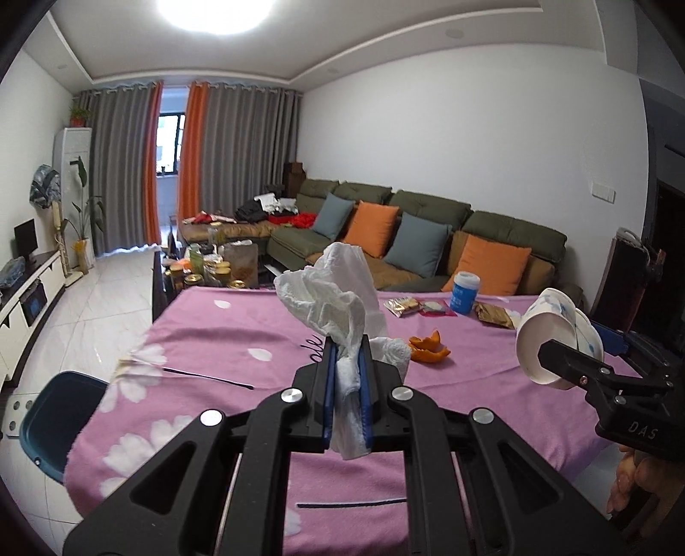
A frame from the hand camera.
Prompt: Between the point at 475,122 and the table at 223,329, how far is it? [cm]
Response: 215.9 centimetres

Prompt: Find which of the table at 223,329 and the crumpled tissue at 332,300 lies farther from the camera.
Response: the table

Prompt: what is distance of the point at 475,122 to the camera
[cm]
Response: 159.8 centimetres

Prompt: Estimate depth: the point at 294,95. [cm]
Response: 344.1 centimetres

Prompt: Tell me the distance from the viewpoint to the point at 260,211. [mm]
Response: 2891 millimetres

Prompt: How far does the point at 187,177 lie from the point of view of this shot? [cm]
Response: 301.4 centimetres

